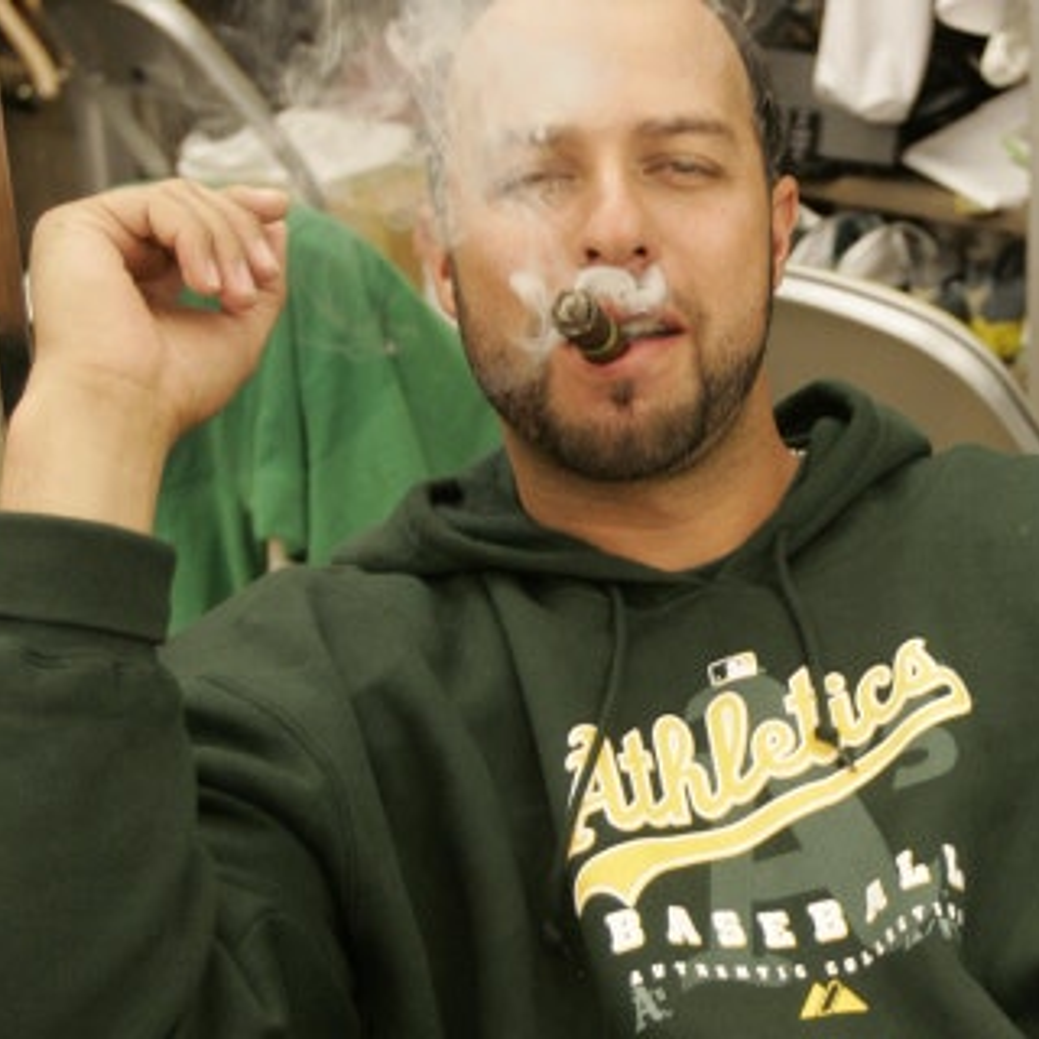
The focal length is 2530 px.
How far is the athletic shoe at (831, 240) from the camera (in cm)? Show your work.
Edges: (790, 259), (884, 220)
Real size parallel to the image plane: about 14.3 cm
Apparent size = sqrt((884 - 790)^2 + (259 - 220)^2) = 102 px
Depth = focal length * real size / apparent size = 2530 * 14.3 / 102 = 354.7 cm
